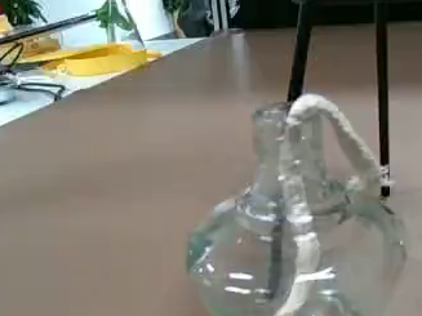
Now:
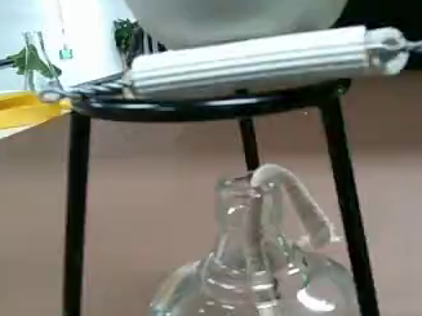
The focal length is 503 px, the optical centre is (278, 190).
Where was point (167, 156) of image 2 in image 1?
[260, 91]
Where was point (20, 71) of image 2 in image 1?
[102, 24]
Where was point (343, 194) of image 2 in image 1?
out of view
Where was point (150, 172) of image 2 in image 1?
[250, 102]
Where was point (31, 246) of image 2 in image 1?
[175, 152]
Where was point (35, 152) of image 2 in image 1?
[140, 91]
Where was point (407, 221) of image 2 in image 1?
out of view
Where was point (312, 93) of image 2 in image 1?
out of view
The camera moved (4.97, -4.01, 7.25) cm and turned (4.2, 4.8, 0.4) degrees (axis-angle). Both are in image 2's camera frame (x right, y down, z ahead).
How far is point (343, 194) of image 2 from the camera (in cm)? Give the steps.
Match in image 1: out of view, so can't triangulate
Estimated depth ≈ 13.0 cm
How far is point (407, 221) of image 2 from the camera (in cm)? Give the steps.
Match in image 1: out of view, so can't triangulate
Estimated depth ≈ 36.2 cm
